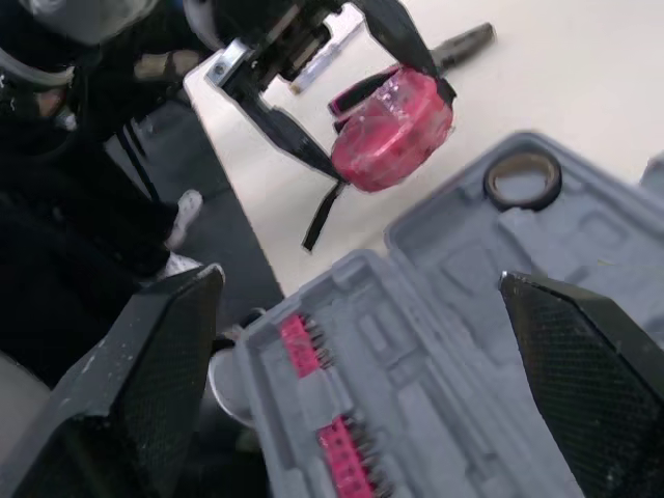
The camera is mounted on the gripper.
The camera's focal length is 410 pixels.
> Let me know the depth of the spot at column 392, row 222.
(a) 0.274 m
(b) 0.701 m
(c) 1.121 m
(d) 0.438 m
a
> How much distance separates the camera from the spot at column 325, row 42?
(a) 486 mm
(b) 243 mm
b
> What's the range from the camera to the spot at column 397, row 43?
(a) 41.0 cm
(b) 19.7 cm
b
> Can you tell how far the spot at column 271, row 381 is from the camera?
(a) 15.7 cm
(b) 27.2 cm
b
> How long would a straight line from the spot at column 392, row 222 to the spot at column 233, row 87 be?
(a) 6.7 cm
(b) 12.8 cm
b
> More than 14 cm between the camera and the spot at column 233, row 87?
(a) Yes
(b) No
a
